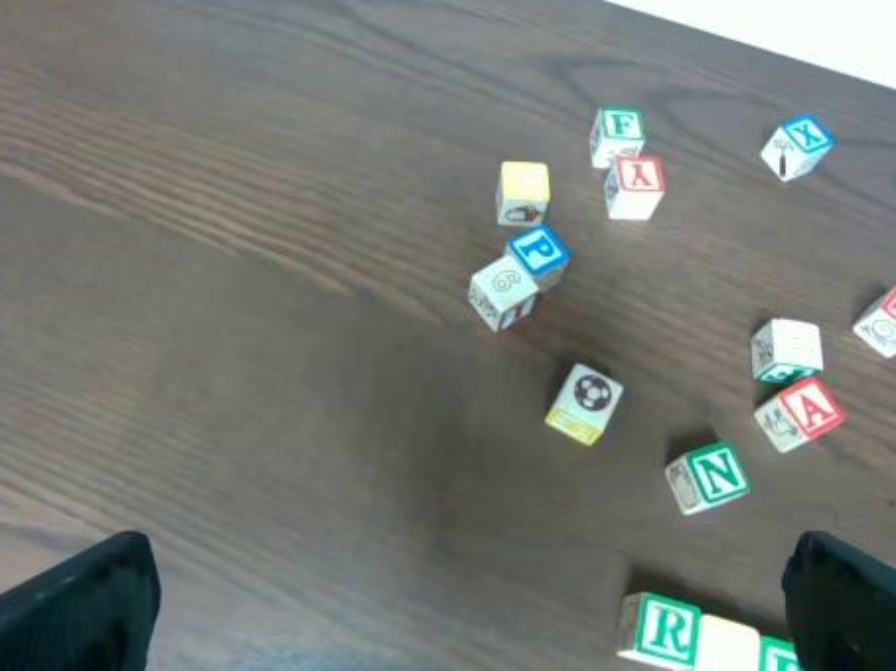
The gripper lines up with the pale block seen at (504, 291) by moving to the right.
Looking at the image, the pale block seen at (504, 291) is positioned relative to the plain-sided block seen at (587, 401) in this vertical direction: up.
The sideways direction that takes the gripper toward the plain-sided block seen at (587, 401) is right.
